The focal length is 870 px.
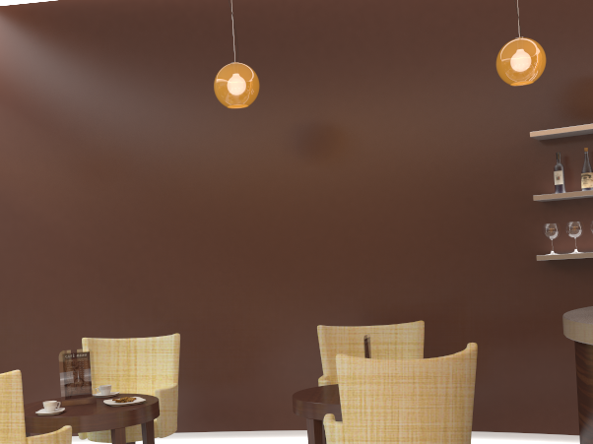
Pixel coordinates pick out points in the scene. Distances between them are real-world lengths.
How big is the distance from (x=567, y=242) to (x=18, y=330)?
4462 mm

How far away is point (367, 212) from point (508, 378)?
65.1 inches

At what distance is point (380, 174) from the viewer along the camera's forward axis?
22.8 ft

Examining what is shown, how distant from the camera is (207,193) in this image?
7.22 m

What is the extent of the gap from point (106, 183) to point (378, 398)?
4.02 meters

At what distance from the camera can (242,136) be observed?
720 cm

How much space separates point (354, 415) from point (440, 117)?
337cm

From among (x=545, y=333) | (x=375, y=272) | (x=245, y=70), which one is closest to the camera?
(x=245, y=70)

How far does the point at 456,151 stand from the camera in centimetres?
678

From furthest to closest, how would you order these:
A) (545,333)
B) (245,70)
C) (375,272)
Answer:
1. (375,272)
2. (545,333)
3. (245,70)

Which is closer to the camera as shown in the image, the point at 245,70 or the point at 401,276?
the point at 245,70

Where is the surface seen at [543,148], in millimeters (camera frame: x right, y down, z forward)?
(1774, -525, 6528)

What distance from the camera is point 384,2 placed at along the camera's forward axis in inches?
275

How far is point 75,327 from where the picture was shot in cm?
726

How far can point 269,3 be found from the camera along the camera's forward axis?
7.21 meters

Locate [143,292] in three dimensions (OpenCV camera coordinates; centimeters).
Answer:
(-128, 59, 723)

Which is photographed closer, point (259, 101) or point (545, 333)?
point (545, 333)

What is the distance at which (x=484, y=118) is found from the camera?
6710mm

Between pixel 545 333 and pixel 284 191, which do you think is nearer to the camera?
pixel 545 333

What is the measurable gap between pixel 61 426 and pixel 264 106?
339 centimetres

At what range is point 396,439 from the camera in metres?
3.98

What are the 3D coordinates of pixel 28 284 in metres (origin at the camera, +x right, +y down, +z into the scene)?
(-2.29, 0.53, 7.29)

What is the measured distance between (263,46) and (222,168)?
40.9 inches
